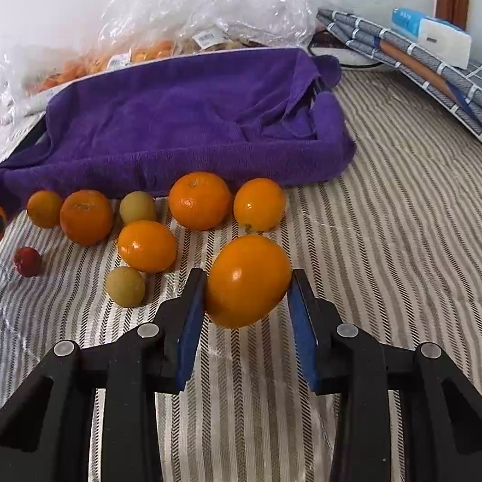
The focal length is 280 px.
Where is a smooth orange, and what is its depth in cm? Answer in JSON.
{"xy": [247, 280], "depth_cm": 9.9}
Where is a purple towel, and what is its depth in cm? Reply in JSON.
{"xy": [187, 121], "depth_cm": 26.7}
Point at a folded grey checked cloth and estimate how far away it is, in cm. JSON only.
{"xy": [449, 85], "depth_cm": 22.3}
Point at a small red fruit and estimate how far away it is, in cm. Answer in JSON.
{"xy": [28, 261], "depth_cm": 16.3}
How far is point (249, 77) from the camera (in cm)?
31.2
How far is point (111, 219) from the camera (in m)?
0.185
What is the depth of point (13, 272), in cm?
17.3
